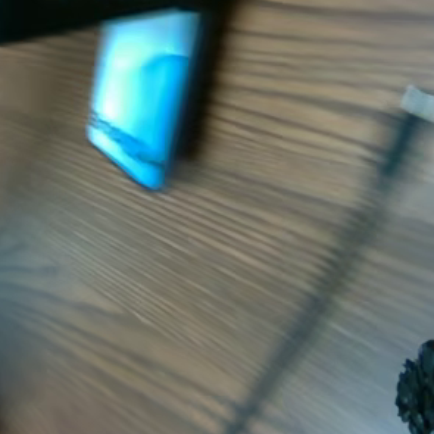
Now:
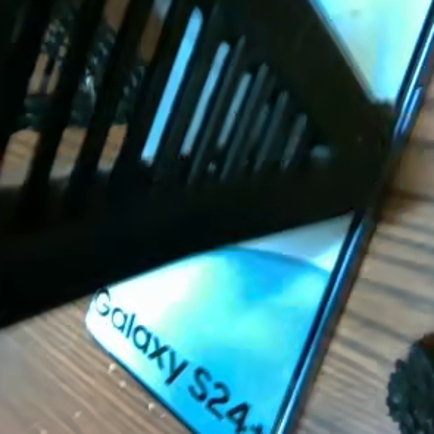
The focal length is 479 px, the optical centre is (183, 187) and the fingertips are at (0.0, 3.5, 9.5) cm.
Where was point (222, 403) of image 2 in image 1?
[143, 154]
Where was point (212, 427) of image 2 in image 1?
[138, 168]
